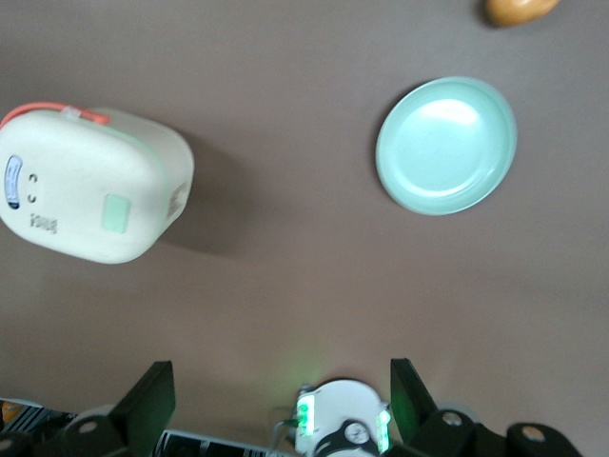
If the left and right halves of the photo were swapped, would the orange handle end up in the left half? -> no
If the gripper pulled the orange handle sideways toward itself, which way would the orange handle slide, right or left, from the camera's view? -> right
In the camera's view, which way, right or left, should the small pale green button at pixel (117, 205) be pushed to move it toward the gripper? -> right
